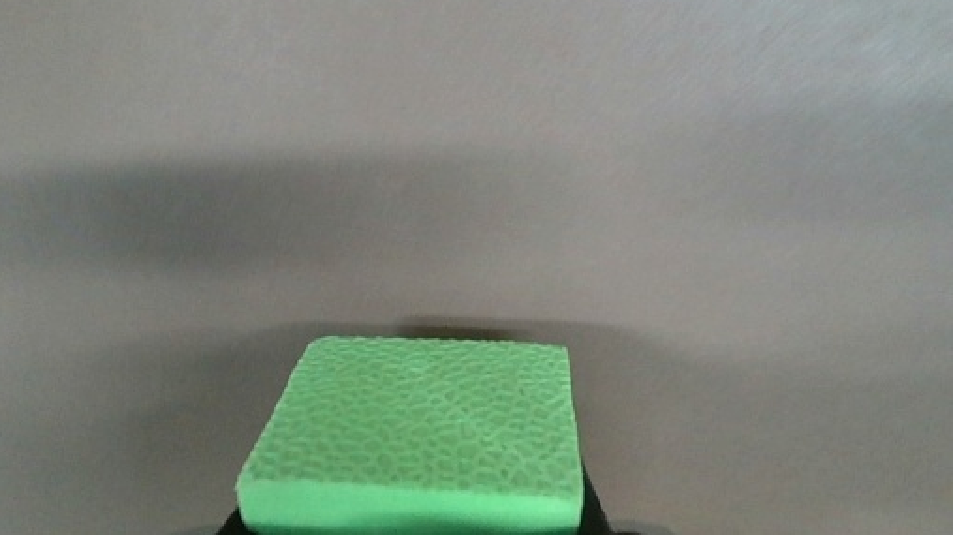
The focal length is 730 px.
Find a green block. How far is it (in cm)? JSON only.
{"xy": [410, 489], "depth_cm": 11.5}
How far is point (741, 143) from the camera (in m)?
0.183
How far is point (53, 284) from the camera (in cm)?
21.0
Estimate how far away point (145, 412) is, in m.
0.214
